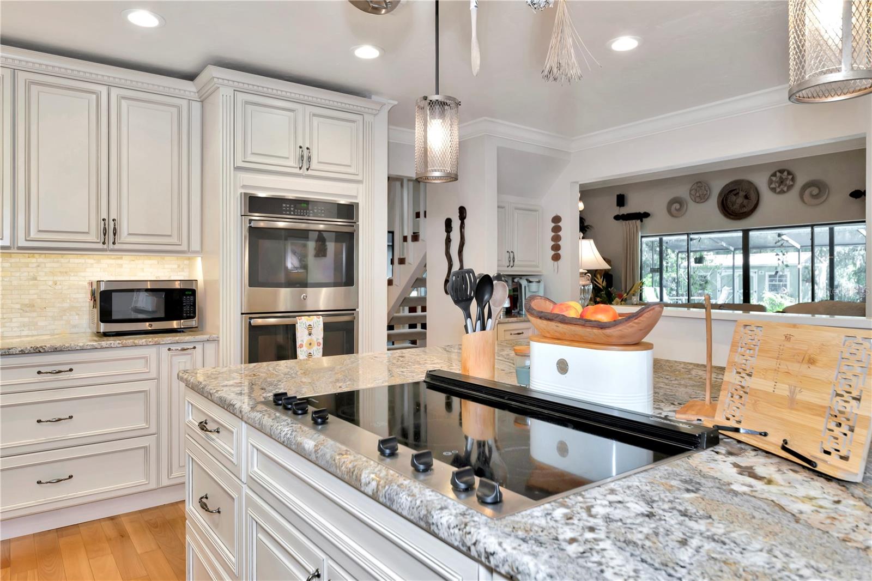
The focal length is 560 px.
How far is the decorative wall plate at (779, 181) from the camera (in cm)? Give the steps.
Edge pixels: (767, 181), (795, 181)
True span ≈ 38.5 cm
Span in the image = 795 − 767 = 28 px
Depth = focal length × true span / span in the image = 560 × 38.5 / 28 = 770.0 cm
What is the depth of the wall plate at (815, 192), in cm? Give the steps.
Edge pixels: (798, 191), (829, 191)
True span ≈ 39.4 cm
Span in the image = 829 − 798 = 31 px
Depth = focal length × true span / span in the image = 560 × 39.4 / 31 = 711.7 cm
